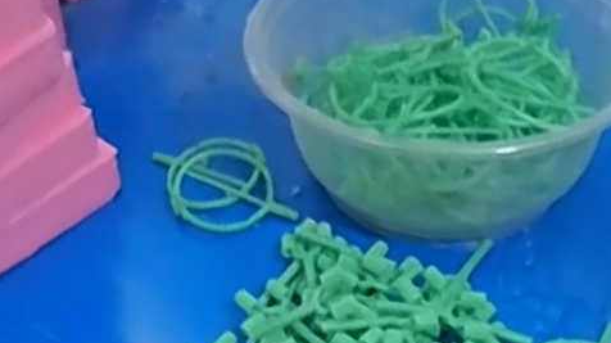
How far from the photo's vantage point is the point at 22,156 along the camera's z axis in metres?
0.307

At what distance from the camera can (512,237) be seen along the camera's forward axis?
1.060 feet

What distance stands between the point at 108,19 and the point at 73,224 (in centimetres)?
14.8

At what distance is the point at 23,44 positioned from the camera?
29.2cm

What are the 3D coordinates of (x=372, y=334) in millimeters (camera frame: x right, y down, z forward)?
(20, 47, 273)

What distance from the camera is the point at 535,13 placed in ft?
1.163

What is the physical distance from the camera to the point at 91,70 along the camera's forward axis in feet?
1.367

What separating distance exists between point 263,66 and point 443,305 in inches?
3.95

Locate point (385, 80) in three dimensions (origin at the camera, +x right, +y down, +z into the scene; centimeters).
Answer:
(2.6, -3.0, 30.6)

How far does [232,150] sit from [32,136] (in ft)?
0.257

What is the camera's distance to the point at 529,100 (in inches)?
12.06

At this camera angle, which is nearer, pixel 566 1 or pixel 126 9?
pixel 566 1

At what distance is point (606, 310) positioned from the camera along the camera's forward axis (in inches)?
11.68

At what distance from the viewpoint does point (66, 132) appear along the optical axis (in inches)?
12.63

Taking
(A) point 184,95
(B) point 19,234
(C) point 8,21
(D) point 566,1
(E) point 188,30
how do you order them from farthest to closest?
(E) point 188,30, (A) point 184,95, (D) point 566,1, (B) point 19,234, (C) point 8,21

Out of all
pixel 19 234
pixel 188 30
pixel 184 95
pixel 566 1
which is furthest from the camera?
pixel 188 30

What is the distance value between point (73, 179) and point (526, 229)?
0.160 meters

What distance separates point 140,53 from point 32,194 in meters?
0.129

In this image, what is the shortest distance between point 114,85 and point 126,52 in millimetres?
28

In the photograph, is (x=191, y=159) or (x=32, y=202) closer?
(x=32, y=202)

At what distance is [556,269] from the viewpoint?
1.019 ft

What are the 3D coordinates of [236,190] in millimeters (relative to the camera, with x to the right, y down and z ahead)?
(-25, 7, 341)

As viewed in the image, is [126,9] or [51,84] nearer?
[51,84]
